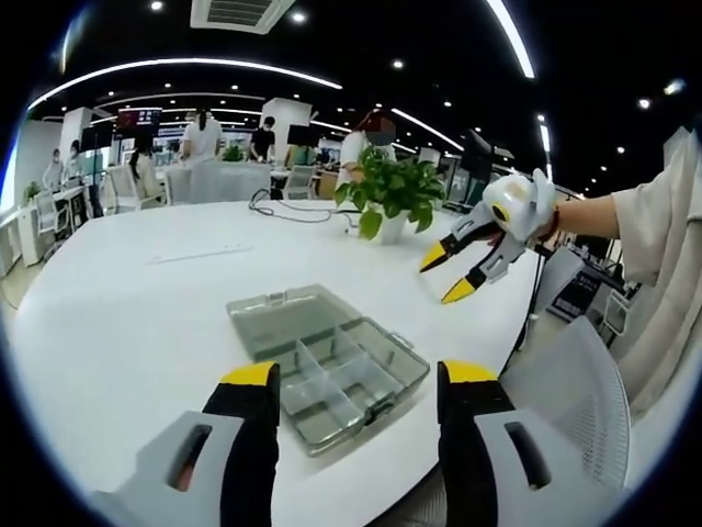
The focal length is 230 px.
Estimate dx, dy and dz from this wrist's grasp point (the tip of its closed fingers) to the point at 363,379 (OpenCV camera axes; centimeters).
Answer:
(0.5, 8.3, 14.0)

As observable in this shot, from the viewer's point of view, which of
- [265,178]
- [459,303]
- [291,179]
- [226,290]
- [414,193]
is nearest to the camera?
[226,290]

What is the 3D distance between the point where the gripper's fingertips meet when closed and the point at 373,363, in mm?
118

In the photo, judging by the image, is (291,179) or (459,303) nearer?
(459,303)

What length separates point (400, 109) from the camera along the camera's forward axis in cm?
444.2

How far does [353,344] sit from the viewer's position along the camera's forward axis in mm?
247

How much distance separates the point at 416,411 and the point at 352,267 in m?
0.375

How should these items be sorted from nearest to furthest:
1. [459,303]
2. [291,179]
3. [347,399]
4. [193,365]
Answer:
1. [347,399]
2. [193,365]
3. [459,303]
4. [291,179]

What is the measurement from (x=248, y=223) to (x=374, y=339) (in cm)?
62.2

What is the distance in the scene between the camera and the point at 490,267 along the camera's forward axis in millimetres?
251

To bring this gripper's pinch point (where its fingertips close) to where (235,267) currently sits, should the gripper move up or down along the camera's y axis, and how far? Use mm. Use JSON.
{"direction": "up", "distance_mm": 48}

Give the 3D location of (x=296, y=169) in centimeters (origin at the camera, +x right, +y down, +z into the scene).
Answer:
(-78.7, -121.5, 279.6)

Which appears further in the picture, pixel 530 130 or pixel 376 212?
pixel 530 130

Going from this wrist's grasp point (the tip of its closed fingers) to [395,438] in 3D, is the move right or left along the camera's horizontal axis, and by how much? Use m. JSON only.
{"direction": "right", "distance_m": 0.036}

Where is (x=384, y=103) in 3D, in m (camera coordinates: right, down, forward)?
(0.629, -3.611, 4.359)

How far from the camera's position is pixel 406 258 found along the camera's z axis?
67.7 centimetres

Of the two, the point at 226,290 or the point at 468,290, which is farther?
the point at 226,290

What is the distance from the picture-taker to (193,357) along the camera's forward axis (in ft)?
0.713

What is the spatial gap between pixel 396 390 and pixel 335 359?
0.341 feet

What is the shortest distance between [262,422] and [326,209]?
3.601ft

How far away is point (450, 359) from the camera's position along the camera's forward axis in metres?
0.310

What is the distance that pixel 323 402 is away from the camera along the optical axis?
8.50 inches

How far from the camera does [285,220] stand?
813 millimetres

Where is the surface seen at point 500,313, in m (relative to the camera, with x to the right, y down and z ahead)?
(0.337, 0.120, 0.459)

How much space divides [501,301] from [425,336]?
318 millimetres

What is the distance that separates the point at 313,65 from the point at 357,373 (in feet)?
15.671

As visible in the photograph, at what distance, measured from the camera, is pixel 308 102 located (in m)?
4.670
